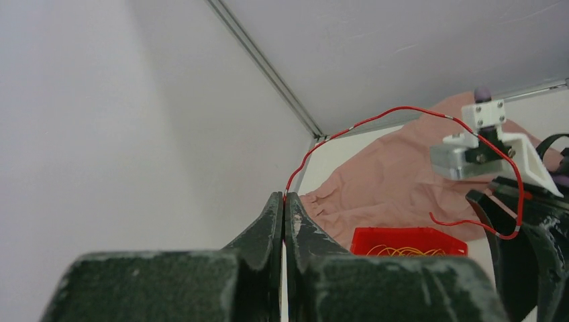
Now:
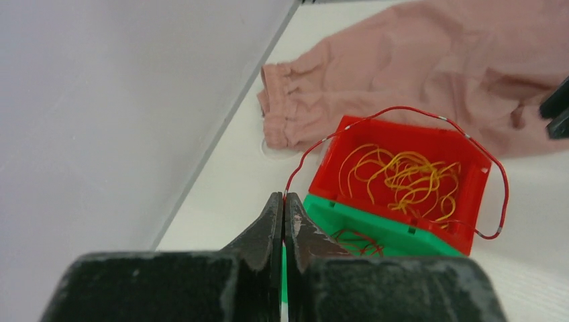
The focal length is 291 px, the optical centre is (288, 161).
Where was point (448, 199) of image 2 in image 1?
hidden
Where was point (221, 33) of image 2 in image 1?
[264, 180]
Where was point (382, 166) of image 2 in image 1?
hidden
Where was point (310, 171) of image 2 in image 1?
hidden
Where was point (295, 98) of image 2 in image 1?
[322, 219]
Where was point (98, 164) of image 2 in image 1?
hidden
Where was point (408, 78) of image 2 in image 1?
[399, 189]
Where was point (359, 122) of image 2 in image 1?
[366, 231]
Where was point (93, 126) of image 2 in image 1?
hidden
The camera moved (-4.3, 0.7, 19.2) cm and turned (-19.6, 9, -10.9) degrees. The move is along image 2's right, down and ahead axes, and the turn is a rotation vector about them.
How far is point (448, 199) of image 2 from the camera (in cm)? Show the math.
Same point in image 1: hidden, so can't triangulate
Depth ≈ 34.2 cm
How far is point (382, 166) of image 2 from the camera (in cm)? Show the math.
Same point in image 1: hidden, so can't triangulate
Depth ≈ 39.6 cm
